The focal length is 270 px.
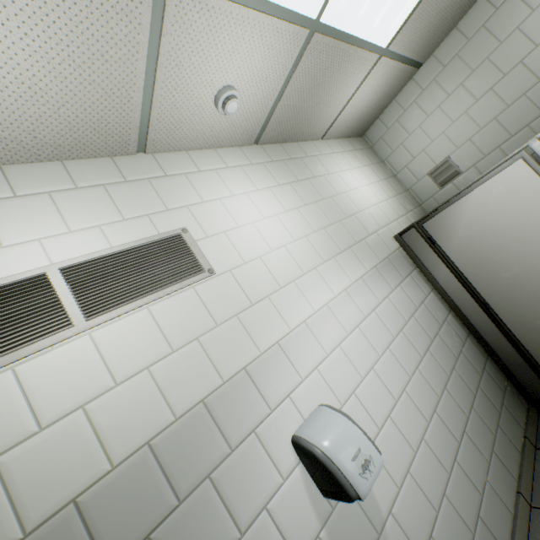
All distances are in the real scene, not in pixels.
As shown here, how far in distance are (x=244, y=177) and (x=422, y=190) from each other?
247cm

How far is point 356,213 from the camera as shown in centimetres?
260

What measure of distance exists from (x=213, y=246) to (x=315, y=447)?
45.8 inches

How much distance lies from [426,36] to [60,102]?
3044 millimetres

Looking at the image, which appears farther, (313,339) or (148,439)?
(313,339)

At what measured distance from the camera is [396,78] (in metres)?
2.80

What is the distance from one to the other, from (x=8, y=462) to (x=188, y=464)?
0.58m

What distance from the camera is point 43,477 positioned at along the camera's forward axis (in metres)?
0.88

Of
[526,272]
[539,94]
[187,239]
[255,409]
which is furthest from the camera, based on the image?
[539,94]

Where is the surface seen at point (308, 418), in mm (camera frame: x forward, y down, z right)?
(1375, 754, 196)

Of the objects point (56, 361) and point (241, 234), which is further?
point (241, 234)

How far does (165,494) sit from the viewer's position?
3.29 feet

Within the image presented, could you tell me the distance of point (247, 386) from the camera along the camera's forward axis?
4.37ft

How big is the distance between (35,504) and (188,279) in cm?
96

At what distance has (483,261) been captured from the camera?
2137 mm

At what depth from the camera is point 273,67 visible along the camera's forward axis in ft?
5.74

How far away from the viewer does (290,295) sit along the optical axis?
1731mm

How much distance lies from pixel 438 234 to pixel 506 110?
153cm

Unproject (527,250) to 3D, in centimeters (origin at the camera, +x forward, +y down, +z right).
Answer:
(190, -14, 181)

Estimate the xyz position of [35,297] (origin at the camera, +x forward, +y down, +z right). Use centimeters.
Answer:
(109, 11, -95)

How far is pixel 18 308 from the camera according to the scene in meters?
1.05

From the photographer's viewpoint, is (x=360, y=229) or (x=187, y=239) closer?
(x=187, y=239)

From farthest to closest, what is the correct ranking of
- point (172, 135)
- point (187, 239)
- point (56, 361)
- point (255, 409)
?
point (172, 135), point (187, 239), point (255, 409), point (56, 361)
